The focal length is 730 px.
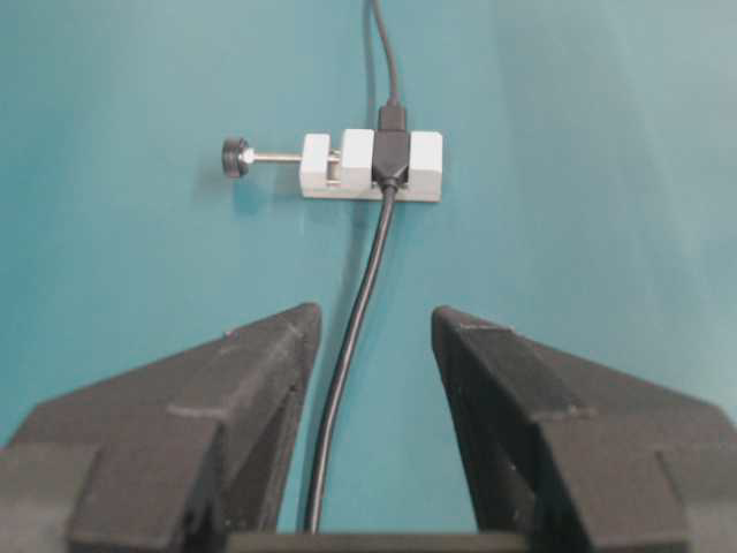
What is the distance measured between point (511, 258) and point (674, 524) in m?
0.25

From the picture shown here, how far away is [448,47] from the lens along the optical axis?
395mm

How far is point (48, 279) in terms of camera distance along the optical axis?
1.005 feet

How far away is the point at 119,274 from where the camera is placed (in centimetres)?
30.6

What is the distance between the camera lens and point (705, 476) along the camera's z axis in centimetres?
7.1

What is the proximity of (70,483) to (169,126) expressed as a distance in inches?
12.25

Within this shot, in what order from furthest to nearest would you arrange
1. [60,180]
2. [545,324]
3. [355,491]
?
1. [60,180]
2. [545,324]
3. [355,491]

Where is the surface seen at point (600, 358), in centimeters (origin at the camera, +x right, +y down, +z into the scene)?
(9.3, 3.3, 28.0)

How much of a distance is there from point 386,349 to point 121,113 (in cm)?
18.8

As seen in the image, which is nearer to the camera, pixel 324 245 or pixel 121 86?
pixel 324 245

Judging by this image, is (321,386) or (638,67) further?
(638,67)

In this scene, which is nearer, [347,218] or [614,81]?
[347,218]

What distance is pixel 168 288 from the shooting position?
0.30 metres

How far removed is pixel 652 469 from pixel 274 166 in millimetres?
284

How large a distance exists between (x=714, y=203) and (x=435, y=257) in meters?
0.13

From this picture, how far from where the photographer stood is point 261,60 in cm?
39.0

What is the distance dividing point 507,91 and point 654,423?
0.32 m

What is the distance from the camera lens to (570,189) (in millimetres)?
331

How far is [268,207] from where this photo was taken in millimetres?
324

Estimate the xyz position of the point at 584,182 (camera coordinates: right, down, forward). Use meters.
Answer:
(0.103, -0.041, 0.333)

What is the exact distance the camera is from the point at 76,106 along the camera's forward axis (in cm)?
37.1

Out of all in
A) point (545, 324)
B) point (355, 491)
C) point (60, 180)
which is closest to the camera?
point (355, 491)

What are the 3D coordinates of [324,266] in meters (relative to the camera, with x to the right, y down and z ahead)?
(-0.014, -0.002, 0.306)
